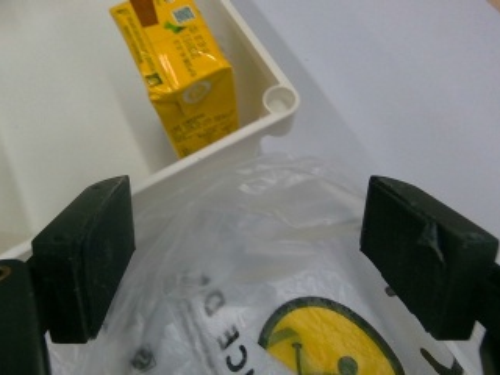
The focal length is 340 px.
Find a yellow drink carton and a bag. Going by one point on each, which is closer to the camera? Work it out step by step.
Yellow drink carton: pixel (185, 67), depth ≈ 15.3 cm
Bag: pixel (253, 292), depth ≈ 21.9 cm
Compare the depths: 15.3 < 21.9
Answer: yellow drink carton
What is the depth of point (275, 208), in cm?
16.0
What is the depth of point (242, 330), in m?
0.21
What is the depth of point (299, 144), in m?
0.25
